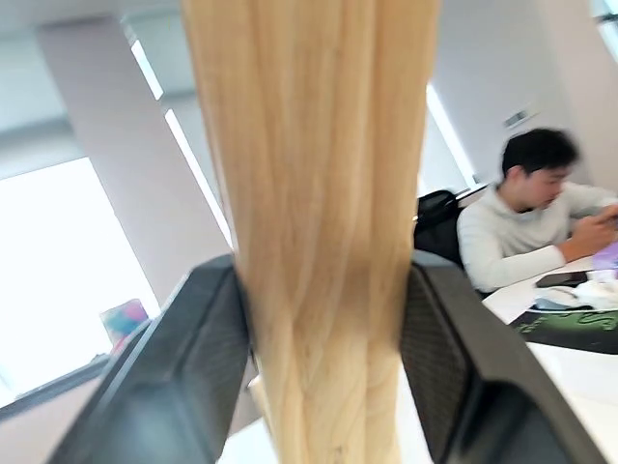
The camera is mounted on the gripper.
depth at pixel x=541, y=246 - 44 in
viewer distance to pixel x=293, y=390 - 3 in
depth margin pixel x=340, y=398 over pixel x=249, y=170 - 1 in
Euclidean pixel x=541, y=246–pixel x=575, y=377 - 31 in
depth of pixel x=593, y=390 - 17 in
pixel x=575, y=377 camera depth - 19 in
